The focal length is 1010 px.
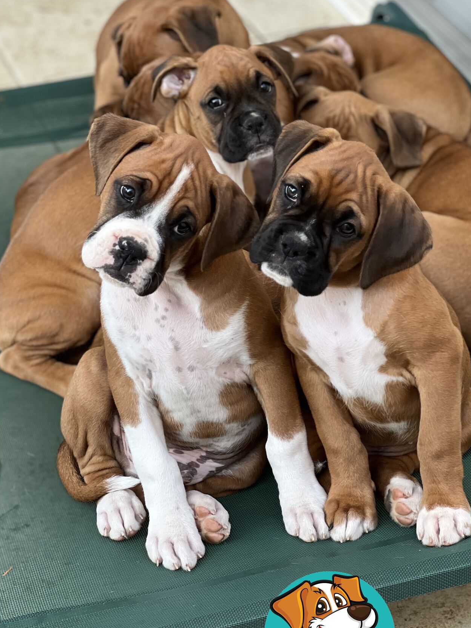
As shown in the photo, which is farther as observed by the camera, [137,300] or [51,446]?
[51,446]

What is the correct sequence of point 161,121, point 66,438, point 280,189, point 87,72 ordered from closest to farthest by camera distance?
point 280,189 < point 66,438 < point 161,121 < point 87,72

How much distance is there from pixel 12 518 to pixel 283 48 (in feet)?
6.57

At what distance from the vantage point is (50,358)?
350 centimetres

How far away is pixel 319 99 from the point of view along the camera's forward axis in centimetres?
366

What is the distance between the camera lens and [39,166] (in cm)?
419

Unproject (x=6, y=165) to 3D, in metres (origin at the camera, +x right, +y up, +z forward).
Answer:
(-1.04, 0.67, 4.58)

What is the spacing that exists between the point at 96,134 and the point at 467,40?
3.39 meters

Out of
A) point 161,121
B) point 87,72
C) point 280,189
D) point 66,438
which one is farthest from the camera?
point 87,72

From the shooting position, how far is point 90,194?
136 inches

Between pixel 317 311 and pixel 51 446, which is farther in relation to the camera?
pixel 51 446

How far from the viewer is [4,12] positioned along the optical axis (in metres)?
6.82

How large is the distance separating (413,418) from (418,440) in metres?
0.20

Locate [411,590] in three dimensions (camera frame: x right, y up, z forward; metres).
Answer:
(0.44, -0.70, 2.56)

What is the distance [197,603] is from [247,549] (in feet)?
0.81

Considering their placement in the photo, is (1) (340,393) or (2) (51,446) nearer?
(1) (340,393)

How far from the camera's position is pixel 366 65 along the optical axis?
439 centimetres

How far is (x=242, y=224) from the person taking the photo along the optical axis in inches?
103

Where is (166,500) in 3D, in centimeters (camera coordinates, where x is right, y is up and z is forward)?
(-19, -50, 275)

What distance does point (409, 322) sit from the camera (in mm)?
2593

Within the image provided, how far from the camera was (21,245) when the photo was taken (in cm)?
353

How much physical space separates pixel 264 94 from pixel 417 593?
169 centimetres

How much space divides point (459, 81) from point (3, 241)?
2.02 m
